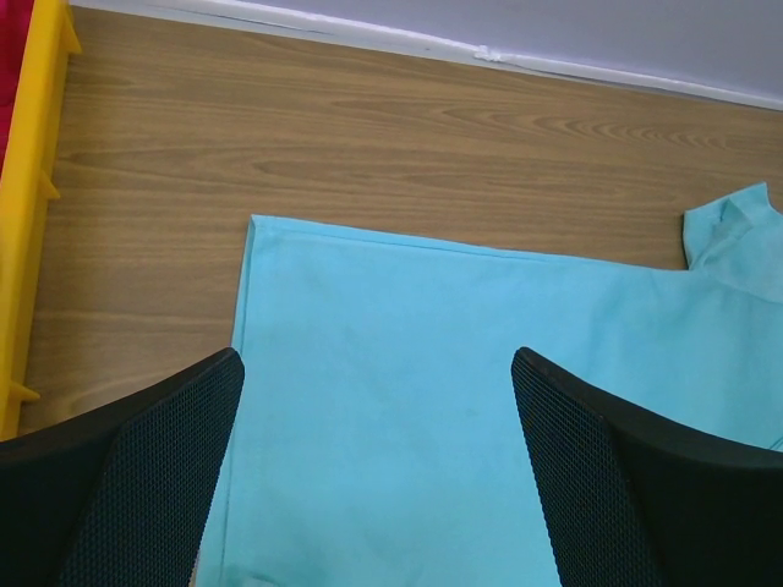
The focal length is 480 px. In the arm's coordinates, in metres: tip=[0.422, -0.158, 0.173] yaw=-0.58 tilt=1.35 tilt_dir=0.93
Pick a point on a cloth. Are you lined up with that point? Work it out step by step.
Cloth: pixel (376, 467)
Where the gripper would land if lowered straight down: (316, 443)
Offset right in the picture ≈ 0.037 m
Offset up in the picture ≈ -0.012 m
Picture right, in the arm's axes = (cos(yaw), sin(yaw)) = (cos(-0.58), sin(-0.58)) = (0.836, -0.548)
Picture up, in the arm's axes = (-sin(yaw), cos(yaw)) = (0.548, 0.836)
Move = offset right × picture right + offset up × picture up = 0.037 × (0.836, -0.548) + (-0.012) × (0.548, 0.836) = (0.024, -0.030) m
Target = tip + move = (0.422, -0.158) + (0.024, -0.030) = (0.446, -0.188) m
Length of the move = √(0.024² + (-0.030)²) = 0.038 m
Lined up (within 0.02 m)? 0.038 ≥ 0.02, so no
